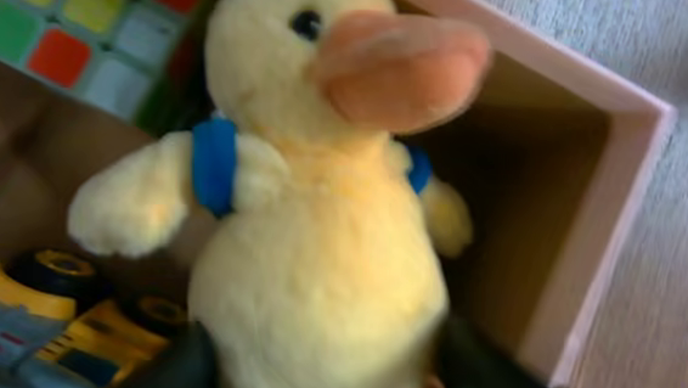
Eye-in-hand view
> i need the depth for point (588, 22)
20.1 centimeters
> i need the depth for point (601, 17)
20.1 centimeters
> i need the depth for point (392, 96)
7.4 centimeters
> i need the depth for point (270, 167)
8.6 centimeters
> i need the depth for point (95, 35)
12.0 centimeters
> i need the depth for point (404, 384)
8.3 centimeters
